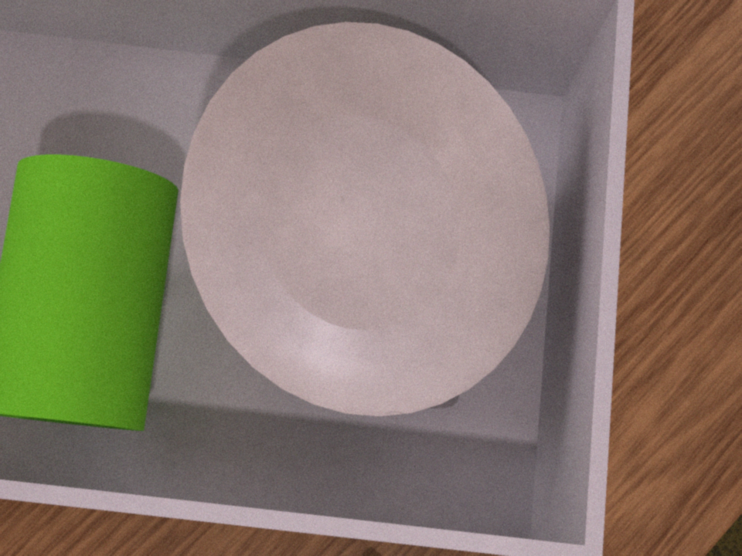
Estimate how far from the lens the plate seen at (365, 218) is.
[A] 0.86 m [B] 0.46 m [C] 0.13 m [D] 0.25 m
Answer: B
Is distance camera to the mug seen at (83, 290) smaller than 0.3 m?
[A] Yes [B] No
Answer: B
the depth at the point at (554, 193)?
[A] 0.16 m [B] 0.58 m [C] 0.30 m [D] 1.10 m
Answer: B
